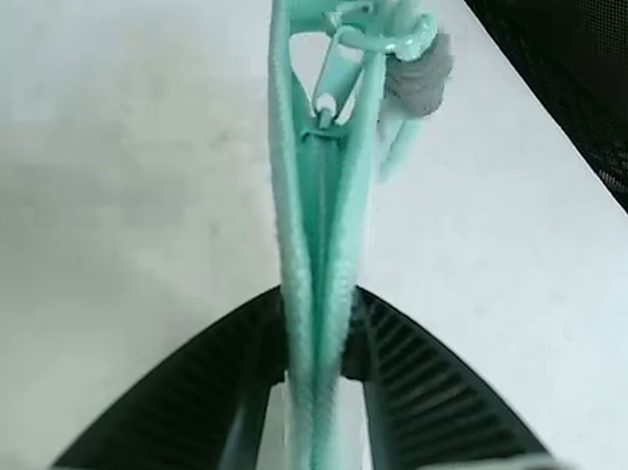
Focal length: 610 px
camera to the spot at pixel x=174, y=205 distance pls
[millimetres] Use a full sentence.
Relative to the camera, the spot at pixel x=174, y=205 sits at a depth of 315 millimetres.
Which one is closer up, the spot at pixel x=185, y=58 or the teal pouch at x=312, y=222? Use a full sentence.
Depth-wise, of the spot at pixel x=185, y=58 and the teal pouch at x=312, y=222, the nearer is the teal pouch at x=312, y=222.
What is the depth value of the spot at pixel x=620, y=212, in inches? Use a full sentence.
The spot at pixel x=620, y=212 sits 19.2 inches from the camera.
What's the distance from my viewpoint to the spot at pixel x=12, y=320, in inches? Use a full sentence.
The spot at pixel x=12, y=320 is at a depth of 10.5 inches.
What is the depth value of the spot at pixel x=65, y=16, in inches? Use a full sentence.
From where the picture was taken, the spot at pixel x=65, y=16 is about 12.7 inches away.
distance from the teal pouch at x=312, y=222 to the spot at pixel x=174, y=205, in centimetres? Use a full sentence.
A string stretched from the teal pouch at x=312, y=222 to the spot at pixel x=174, y=205 would measure 19.3 centimetres.
